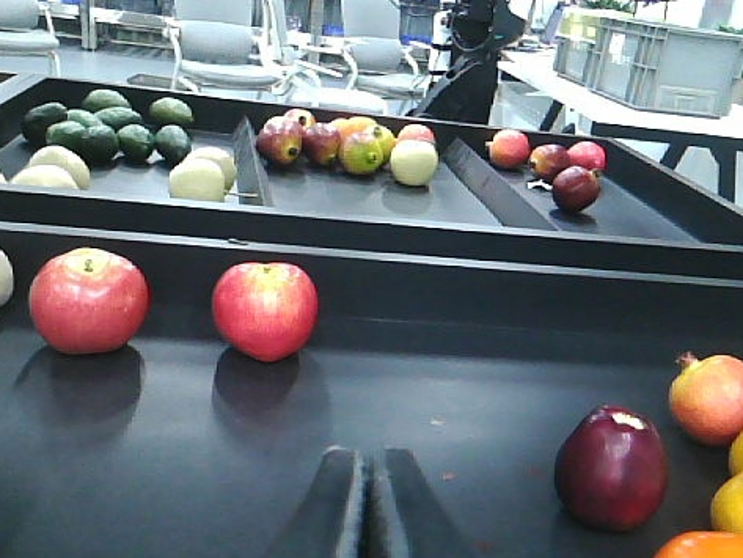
Imagine wiping the image blank with a sideways stroke beginning at the left border. Does the red fruit at (718, 392) vanish ahead of the centre point? no
If the image were cropped to keep only x >= width / 2, would the dark red apple at (613, 461) be cut out? no
